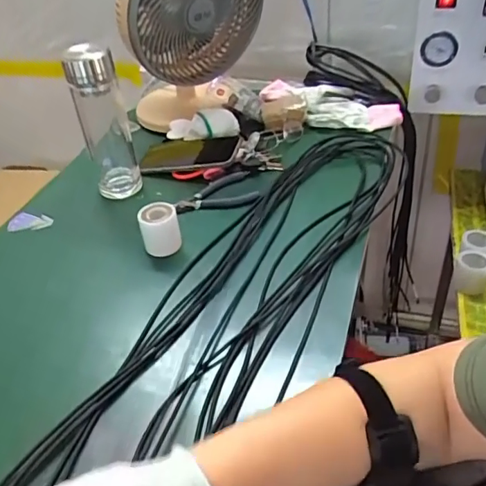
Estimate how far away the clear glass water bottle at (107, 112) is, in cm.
72.3
